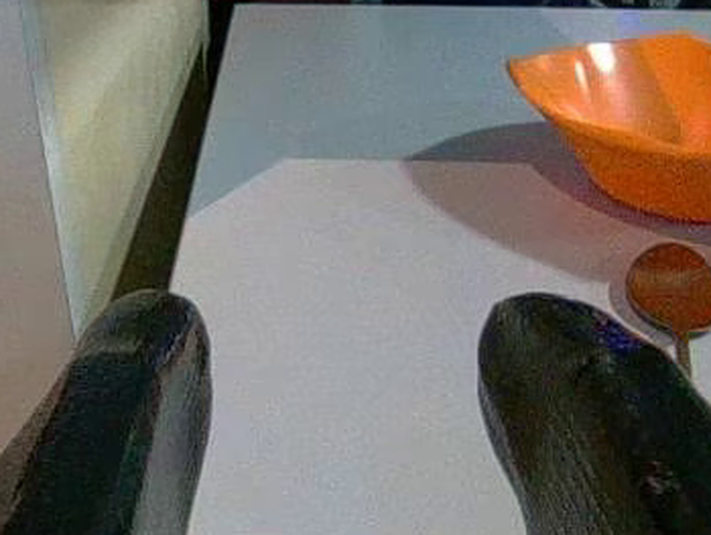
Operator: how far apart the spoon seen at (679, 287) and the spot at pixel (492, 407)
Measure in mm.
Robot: Approx. 293 millimetres
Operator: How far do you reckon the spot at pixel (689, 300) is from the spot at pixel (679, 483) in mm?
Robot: Approx. 318 millimetres
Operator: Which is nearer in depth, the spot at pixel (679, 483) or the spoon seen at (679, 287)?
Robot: The spot at pixel (679, 483)
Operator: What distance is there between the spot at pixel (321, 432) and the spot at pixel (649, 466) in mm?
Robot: Approx. 229 millimetres
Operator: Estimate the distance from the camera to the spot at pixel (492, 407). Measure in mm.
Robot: Approx. 104 millimetres
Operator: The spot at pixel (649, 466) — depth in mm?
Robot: Approx. 67 millimetres
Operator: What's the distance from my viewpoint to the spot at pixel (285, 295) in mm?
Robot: Approx. 362 millimetres
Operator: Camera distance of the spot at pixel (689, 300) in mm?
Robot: Approx. 362 millimetres
